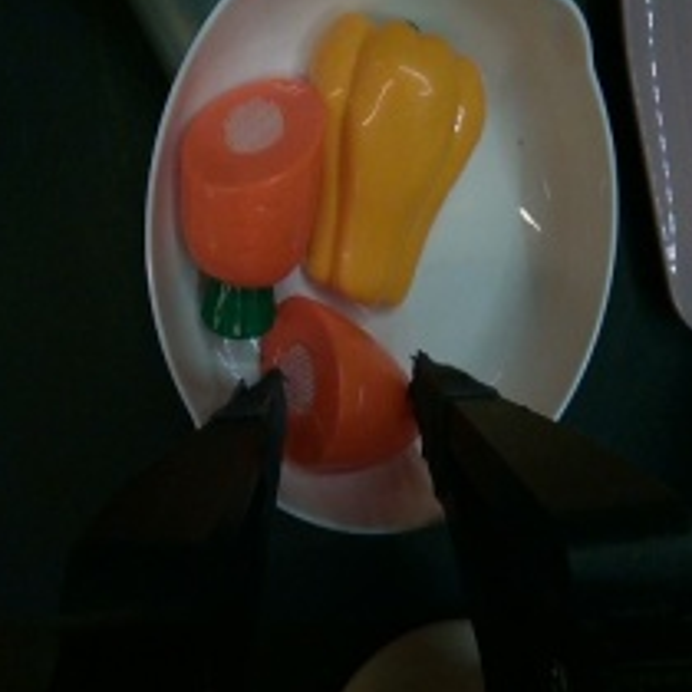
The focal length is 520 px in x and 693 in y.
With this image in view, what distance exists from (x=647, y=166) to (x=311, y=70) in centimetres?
10.0

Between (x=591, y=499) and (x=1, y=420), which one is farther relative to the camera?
(x=1, y=420)

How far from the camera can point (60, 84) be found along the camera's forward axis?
0.146m

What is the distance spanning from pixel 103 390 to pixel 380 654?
11.4 centimetres

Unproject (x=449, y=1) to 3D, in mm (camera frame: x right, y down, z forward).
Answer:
(27, -67, 134)

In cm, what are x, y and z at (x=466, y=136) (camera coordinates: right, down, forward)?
(3.2, -4.2, 13.8)

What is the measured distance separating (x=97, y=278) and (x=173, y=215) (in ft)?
0.137

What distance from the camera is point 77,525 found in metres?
0.167

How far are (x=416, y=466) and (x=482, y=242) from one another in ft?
0.179

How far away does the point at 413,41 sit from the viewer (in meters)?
0.128

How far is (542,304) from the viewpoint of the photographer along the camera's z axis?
0.152 meters

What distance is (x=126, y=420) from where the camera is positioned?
16.4cm

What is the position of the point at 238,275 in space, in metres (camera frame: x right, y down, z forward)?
(-0.027, -0.013, 0.129)

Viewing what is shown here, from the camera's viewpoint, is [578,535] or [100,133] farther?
[100,133]

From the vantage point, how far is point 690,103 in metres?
0.155

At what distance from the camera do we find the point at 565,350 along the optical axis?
0.475 feet

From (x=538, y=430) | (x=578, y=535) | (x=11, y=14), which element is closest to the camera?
(x=578, y=535)

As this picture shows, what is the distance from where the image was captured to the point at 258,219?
0.124 meters

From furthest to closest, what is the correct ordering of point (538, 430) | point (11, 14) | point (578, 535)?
point (11, 14), point (538, 430), point (578, 535)

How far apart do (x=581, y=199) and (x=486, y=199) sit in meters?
0.026

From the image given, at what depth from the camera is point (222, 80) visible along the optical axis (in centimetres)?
12.8

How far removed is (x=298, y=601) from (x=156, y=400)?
0.070m

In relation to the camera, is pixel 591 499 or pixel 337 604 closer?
pixel 591 499
